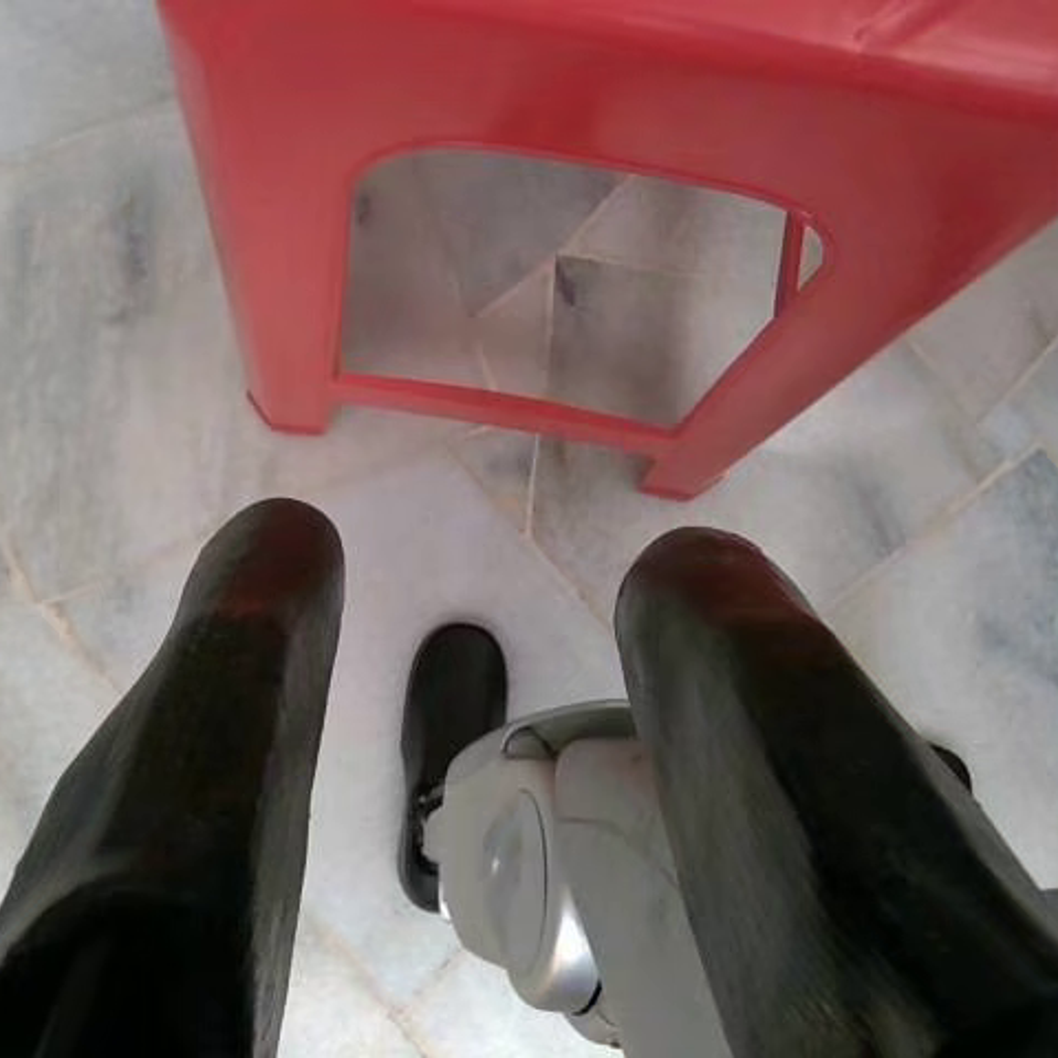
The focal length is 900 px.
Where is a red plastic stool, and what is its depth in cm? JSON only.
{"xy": [920, 131], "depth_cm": 22.2}
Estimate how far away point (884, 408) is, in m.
0.671
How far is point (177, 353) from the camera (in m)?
0.654
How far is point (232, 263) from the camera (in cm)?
36.1
